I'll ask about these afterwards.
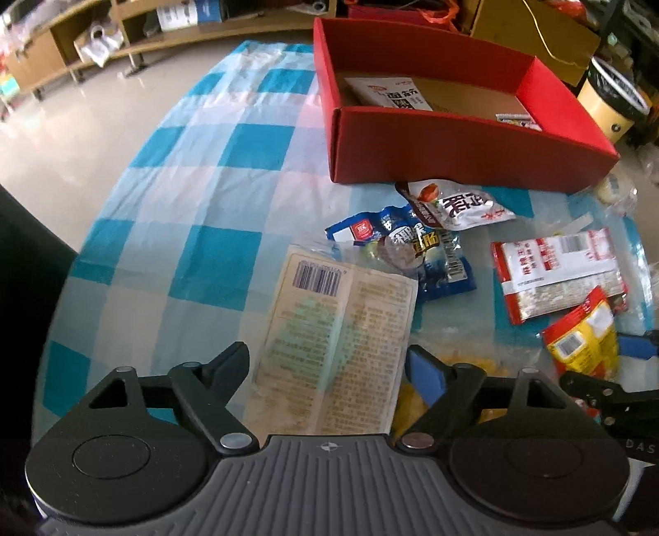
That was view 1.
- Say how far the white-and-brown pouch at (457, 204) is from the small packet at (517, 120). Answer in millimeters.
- 167 millimetres.
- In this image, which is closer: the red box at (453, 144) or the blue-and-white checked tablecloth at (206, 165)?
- The red box.
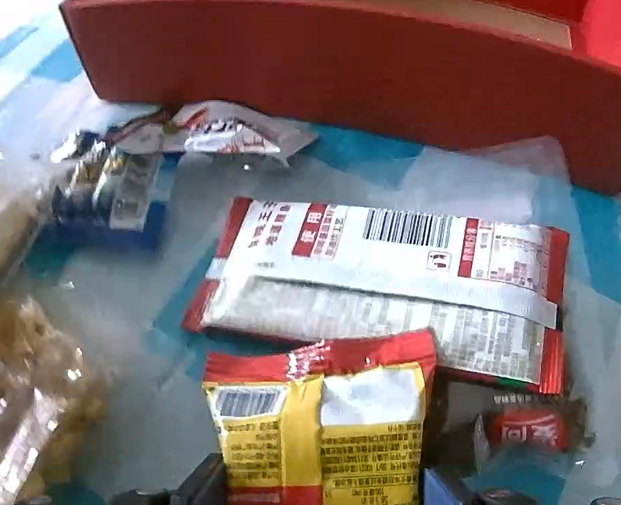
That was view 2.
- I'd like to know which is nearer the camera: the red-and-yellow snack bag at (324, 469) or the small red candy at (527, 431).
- The red-and-yellow snack bag.
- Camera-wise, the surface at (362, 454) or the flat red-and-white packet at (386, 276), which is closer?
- The surface at (362, 454).
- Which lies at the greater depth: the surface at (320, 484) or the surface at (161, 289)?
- The surface at (161, 289).
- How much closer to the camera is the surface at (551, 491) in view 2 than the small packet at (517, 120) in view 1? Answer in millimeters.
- 105 millimetres.
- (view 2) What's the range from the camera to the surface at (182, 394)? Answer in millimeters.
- 176 millimetres.
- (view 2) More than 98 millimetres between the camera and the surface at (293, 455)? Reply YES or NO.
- YES.
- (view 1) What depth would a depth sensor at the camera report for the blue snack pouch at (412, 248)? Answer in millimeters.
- 188 millimetres.
